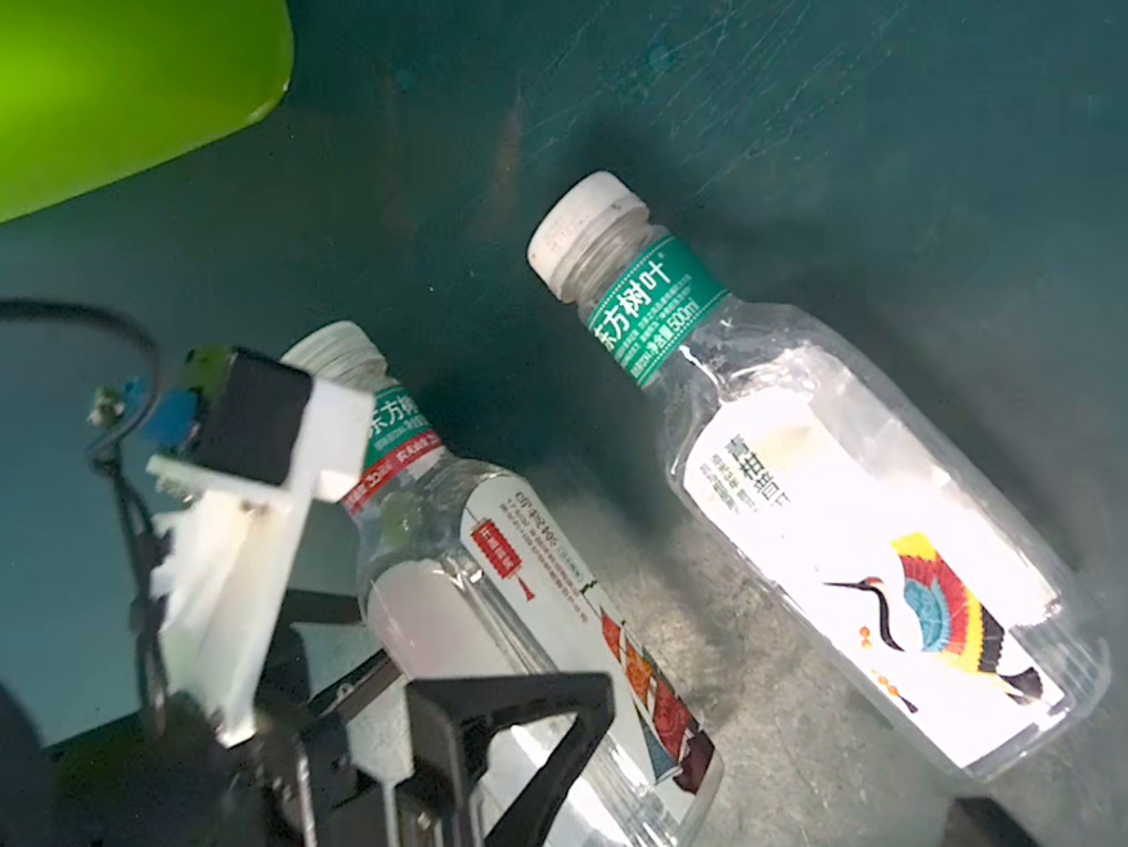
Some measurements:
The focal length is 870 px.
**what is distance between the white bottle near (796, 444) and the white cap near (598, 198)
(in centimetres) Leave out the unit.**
9.3

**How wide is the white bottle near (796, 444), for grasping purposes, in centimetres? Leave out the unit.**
6.4

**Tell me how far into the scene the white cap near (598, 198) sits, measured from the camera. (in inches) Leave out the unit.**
10.7

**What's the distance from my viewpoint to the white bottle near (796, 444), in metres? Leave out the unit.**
0.252

